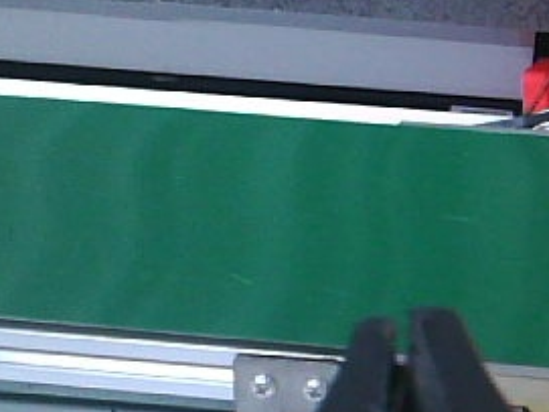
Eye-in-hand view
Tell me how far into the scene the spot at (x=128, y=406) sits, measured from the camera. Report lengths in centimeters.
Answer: approx. 33 centimeters
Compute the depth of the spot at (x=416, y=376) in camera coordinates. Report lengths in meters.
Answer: approx. 0.10 meters
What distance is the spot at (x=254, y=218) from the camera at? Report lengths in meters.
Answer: approx. 0.36 meters
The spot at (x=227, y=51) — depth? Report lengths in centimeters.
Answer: approx. 61 centimeters
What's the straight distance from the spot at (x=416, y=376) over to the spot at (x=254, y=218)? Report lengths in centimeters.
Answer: approx. 26 centimeters
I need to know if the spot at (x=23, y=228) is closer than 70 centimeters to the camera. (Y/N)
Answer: Y
